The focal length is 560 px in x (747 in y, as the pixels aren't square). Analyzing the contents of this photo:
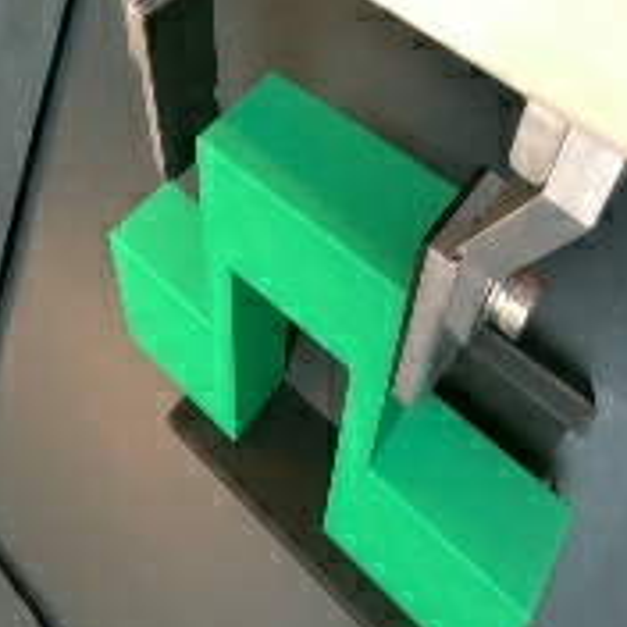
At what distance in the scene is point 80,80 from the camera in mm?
280

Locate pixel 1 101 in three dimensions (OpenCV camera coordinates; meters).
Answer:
(-0.160, -0.082, 0.276)

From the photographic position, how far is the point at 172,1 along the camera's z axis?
0.139 metres

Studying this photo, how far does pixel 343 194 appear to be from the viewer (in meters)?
0.133

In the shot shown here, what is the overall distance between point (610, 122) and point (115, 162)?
243 millimetres

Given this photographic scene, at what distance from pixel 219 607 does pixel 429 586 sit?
12.6 centimetres

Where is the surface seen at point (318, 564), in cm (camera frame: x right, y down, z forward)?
(0.2, 6.5, 18.8)

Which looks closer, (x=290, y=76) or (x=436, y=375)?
(x=436, y=375)

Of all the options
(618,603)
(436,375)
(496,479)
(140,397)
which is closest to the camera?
(436,375)

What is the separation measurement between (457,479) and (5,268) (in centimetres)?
27.3

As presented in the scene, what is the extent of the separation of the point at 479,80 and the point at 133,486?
0.677ft

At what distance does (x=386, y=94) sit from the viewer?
0.216 meters

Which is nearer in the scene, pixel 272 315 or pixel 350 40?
pixel 272 315

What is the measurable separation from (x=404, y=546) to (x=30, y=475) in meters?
0.239

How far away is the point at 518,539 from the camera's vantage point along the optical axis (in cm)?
15.1

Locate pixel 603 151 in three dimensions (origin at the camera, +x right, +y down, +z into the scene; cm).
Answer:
(4.3, -1.8, 8.7)

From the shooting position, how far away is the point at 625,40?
68 millimetres

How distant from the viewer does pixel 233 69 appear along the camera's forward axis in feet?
0.796

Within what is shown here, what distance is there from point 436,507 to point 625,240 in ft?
0.301

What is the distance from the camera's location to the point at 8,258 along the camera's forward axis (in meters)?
0.309

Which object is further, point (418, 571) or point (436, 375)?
point (418, 571)

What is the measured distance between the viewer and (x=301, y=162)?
137 mm

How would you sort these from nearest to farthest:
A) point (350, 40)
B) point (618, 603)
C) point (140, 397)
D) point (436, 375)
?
point (436, 375), point (618, 603), point (350, 40), point (140, 397)
